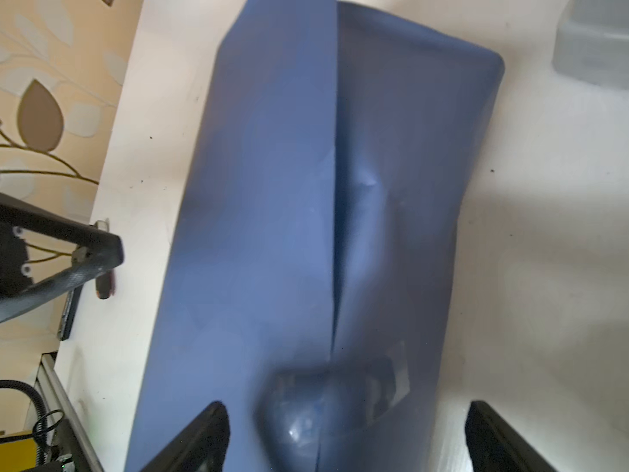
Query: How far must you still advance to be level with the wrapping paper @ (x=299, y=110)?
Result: 48 millimetres.
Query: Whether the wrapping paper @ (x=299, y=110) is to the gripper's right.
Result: no
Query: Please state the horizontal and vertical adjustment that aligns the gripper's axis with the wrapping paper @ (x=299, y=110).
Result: Left by 16 millimetres, up by 84 millimetres.
